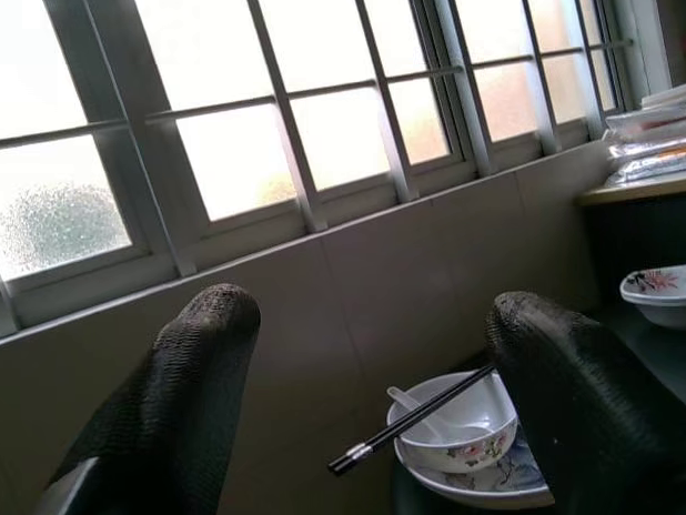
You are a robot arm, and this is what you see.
[request] how far is the white spoon at column 407, row 402 from the white bowl at column 464, row 421 in real life
In centimeters, please. Number only.
[reply] 6.1
[request] Pick the nearer of point column 526, row 495 and point column 3, row 21.
[reply] point column 526, row 495
[request] What depth would a depth sensor at the camera report for the white bowl at column 464, row 421? In centimeters, please. Number only.
[reply] 46.4
